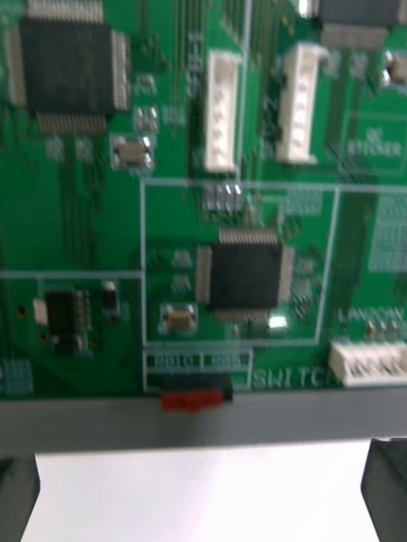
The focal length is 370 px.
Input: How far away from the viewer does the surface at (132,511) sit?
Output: 20.1 cm
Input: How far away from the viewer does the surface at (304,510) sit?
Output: 22.8 cm
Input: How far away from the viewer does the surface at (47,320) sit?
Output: 5.1 cm
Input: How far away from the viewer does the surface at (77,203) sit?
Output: 4.8 cm
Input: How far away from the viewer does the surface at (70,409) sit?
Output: 5.7 cm
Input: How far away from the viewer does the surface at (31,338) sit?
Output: 5.3 cm
